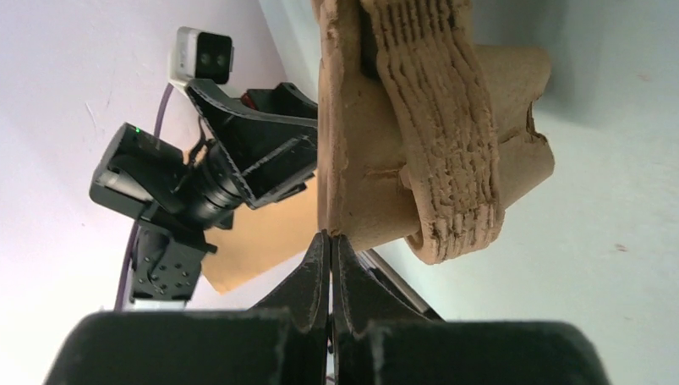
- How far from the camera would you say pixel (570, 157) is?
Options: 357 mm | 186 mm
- 186 mm
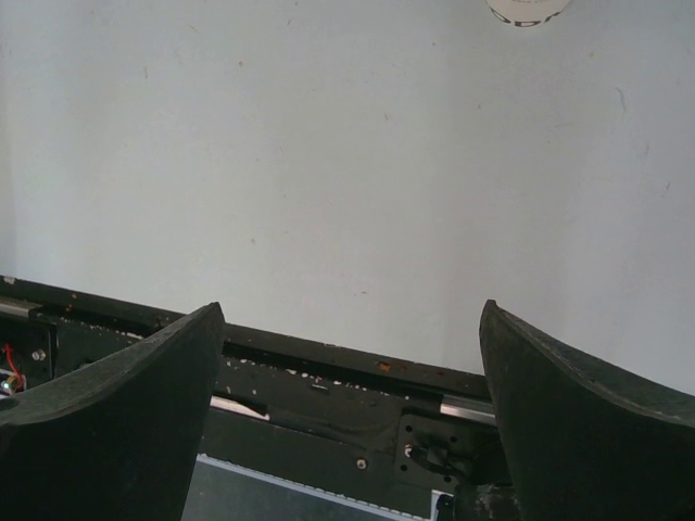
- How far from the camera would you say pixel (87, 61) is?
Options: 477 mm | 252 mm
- 477 mm
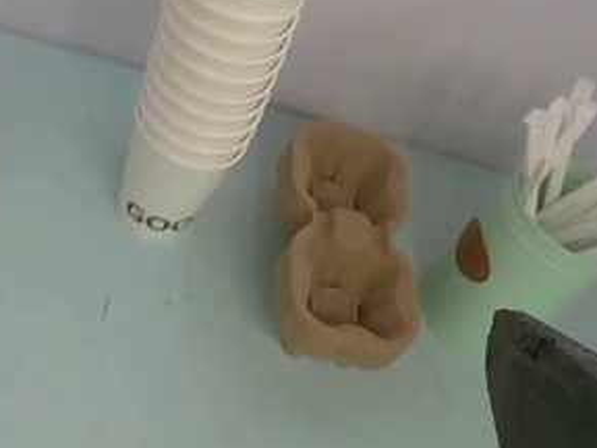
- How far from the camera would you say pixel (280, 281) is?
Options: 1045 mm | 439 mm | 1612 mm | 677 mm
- 677 mm
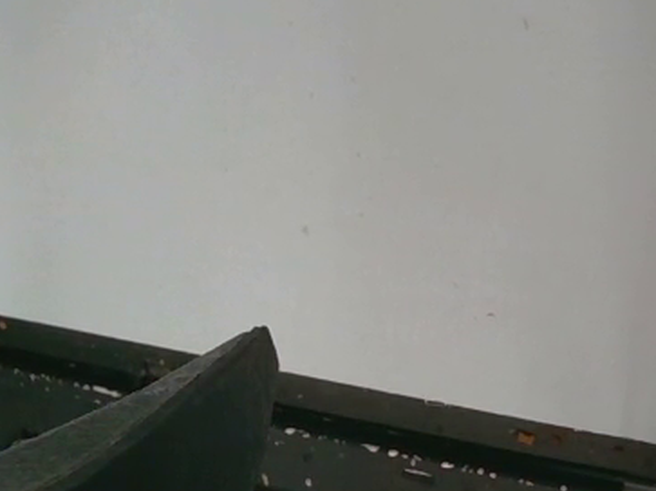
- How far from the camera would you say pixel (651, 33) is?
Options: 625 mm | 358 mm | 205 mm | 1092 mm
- 358 mm
